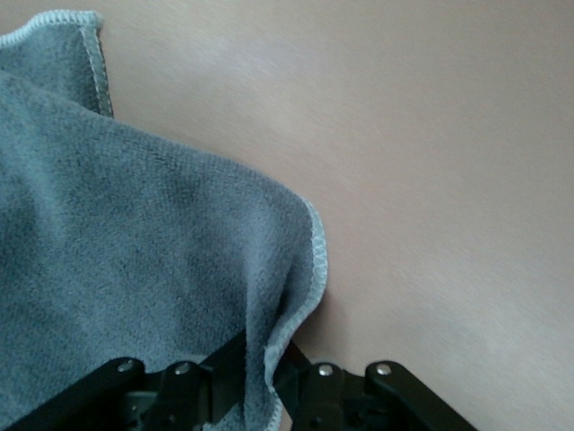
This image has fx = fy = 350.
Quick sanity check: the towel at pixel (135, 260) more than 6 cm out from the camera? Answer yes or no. Yes
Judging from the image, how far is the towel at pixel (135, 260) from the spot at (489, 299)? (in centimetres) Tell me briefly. Between the towel at pixel (135, 260) and the spot at (489, 299), the distance is 15.4 cm.
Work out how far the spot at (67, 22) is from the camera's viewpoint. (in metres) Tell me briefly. Relative to the camera, the spot at (67, 22) sits at a depth of 0.152 m.
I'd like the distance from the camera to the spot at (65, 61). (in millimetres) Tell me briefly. The spot at (65, 61) lies at roughly 152 mm from the camera.
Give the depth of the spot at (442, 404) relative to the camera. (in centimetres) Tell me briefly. In this image, the depth of the spot at (442, 404) is roughly 8.9 cm.
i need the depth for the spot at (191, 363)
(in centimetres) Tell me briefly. In camera coordinates, the spot at (191, 363) has a depth of 10.9 cm.
